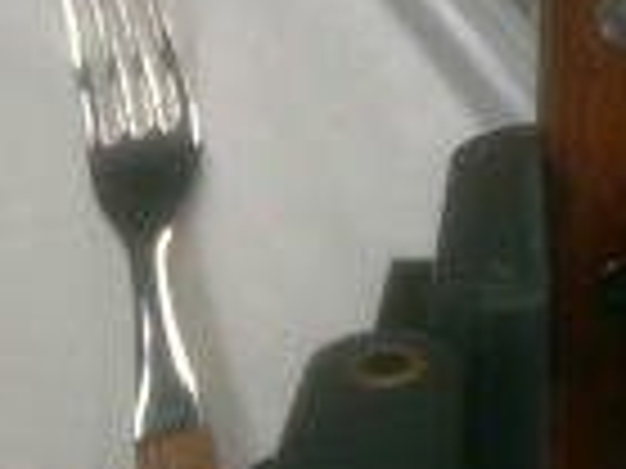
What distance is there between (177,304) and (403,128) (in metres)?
0.06

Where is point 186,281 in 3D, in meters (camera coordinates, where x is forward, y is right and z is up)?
(0.216, -0.025, -0.009)

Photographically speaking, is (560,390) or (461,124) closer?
(560,390)

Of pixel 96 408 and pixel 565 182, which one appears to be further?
pixel 96 408

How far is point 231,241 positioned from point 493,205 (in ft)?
0.47

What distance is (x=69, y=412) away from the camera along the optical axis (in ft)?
0.70

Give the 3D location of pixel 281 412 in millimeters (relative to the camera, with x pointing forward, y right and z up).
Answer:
(205, -5, -35)

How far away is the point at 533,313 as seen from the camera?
6.6cm

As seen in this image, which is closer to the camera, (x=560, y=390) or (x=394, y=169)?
(x=560, y=390)

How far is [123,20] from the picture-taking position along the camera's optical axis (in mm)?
236

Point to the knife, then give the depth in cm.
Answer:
[610,51], 7.7 cm

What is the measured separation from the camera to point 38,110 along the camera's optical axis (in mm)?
234

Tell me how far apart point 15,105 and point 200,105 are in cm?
4.2

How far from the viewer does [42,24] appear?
0.788 feet

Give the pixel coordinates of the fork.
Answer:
[137,250]

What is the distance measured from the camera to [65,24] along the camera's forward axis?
9.41 inches

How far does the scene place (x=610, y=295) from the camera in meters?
0.08

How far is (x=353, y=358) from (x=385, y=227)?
5.64 inches

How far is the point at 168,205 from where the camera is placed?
0.22m
